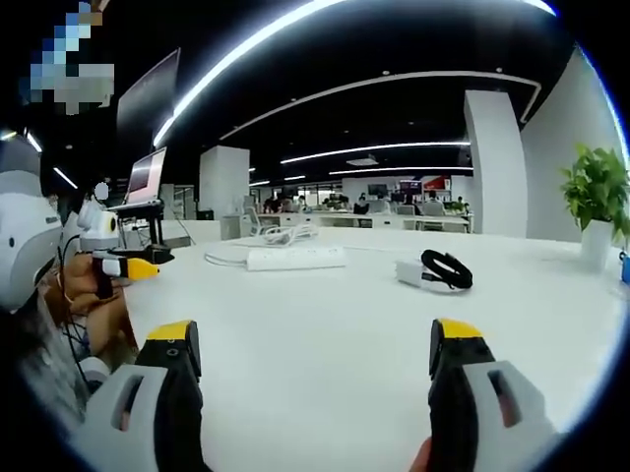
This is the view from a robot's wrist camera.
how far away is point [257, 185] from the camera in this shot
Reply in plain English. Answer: About 18.1ft from the camera.
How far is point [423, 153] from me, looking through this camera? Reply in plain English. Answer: I'd say 15.2ft.
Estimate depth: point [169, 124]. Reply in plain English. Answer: Its depth is about 9.2ft.
